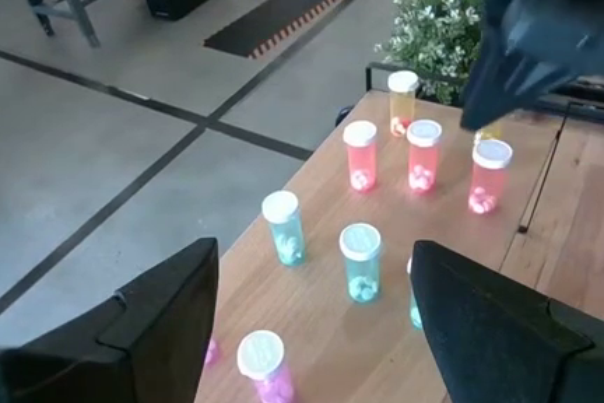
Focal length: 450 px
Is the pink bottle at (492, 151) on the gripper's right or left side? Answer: right
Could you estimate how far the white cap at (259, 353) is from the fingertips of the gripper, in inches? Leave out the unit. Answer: 6.4
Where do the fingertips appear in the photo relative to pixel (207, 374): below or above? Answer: above
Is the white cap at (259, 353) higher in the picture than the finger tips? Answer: no
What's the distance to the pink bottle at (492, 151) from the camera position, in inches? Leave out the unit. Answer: 13.4
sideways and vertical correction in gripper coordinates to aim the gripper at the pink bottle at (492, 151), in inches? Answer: right: 5.8, down: 1.5
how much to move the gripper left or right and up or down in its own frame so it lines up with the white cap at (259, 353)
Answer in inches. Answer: left: 0.9, down: 4.7
